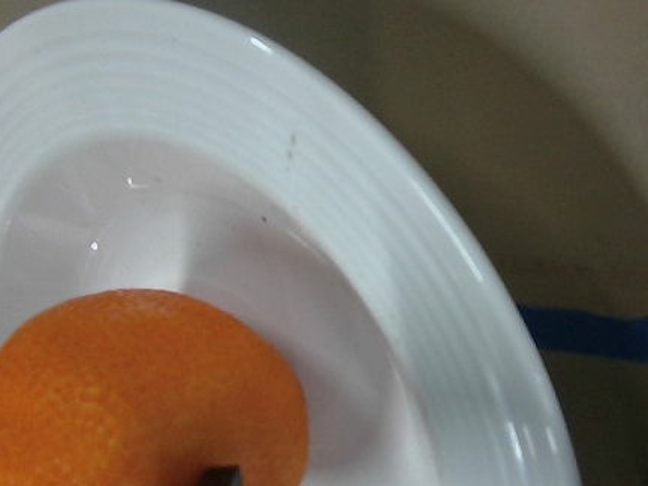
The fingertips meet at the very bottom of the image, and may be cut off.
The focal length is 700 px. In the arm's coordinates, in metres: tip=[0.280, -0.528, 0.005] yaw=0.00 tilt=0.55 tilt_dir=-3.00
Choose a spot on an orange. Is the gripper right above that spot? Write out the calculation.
Orange: pixel (121, 392)
Going straight down, the gripper lands at: (450, 477)
Offset right in the picture ≈ -0.047 m
Offset up in the picture ≈ 0.031 m
Picture right, in the arm's axes = (cos(yaw), sin(yaw)) = (cos(0.00), sin(0.00)) = (1.000, 0.000)
Picture up, in the arm's axes = (-sin(yaw), cos(yaw)) = (0.000, 1.000)
Move = offset right × picture right + offset up × picture up = -0.047 × (1.000, 0.000) + 0.031 × (0.000, 1.000) = (-0.047, 0.031) m
Goal = tip + move = (0.280, -0.528) + (-0.047, 0.031) = (0.233, -0.497) m
Distance to move = √((-0.047)² + 0.031²) = 0.056 m
Lined up (within 0.02 m)? 0.056 ≥ 0.02, so no
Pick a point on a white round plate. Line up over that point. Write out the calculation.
White round plate: pixel (129, 141)
Going straight down, the gripper lands at: (450, 477)
Offset right in the picture ≈ -0.077 m
Offset up in the picture ≈ 0.078 m
Picture right, in the arm's axes = (cos(yaw), sin(yaw)) = (cos(0.00), sin(0.00)) = (1.000, 0.000)
Picture up, in the arm's axes = (-sin(yaw), cos(yaw)) = (0.000, 1.000)
Move = offset right × picture right + offset up × picture up = -0.077 × (1.000, 0.000) + 0.078 × (0.000, 1.000) = (-0.077, 0.078) m
Goal = tip + move = (0.280, -0.528) + (-0.077, 0.078) = (0.203, -0.450) m
Distance to move = √((-0.077)² + 0.078²) = 0.110 m
Lined up to begin with (within 0.02 m)? 0.110 ≥ 0.02, so no
